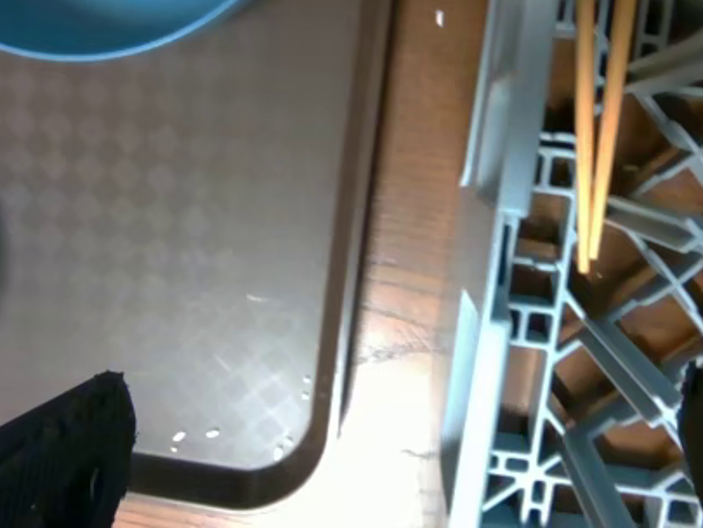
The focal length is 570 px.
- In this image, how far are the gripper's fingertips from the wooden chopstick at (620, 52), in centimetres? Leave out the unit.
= 18.0
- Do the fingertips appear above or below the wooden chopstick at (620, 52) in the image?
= below
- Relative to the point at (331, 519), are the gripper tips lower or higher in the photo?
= higher
